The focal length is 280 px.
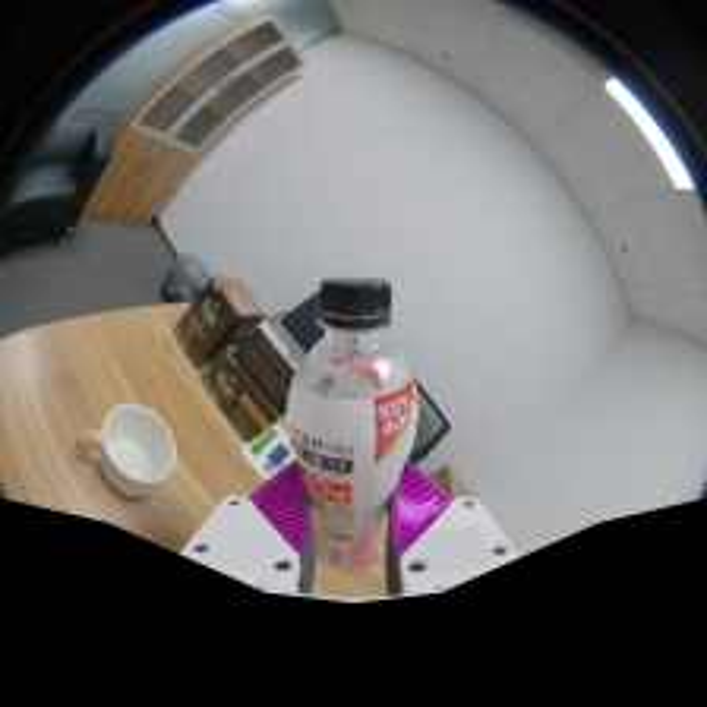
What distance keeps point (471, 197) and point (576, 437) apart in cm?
160.3

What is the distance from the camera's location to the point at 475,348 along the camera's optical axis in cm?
157.9

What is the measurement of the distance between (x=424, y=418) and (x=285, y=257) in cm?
126.6

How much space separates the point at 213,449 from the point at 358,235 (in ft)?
4.869

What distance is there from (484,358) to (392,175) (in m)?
1.270

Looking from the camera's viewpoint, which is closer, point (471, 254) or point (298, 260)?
point (471, 254)

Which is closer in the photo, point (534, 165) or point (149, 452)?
point (149, 452)

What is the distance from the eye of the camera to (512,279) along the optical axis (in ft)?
4.751

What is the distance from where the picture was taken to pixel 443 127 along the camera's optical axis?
127.7cm

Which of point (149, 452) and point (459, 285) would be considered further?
point (459, 285)

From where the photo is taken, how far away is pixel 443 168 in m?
1.365

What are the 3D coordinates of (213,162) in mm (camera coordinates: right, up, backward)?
(-1124, 1515, -1574)

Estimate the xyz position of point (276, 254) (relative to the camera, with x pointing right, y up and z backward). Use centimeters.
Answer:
(-50.4, 63.9, -166.3)

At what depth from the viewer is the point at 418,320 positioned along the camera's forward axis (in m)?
1.607

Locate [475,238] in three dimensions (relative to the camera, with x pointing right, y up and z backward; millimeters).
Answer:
(724, 684, -1439)

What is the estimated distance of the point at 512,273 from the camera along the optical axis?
1439mm

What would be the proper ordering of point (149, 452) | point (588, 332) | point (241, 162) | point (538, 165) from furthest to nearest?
point (241, 162)
point (588, 332)
point (538, 165)
point (149, 452)

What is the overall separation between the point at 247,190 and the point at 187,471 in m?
1.907

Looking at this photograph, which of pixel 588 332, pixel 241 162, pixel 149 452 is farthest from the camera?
pixel 241 162

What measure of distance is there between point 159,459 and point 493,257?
69.03 inches

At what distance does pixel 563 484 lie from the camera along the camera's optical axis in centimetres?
102.0

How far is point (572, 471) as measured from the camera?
1.025m

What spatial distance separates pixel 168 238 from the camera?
176.7 centimetres
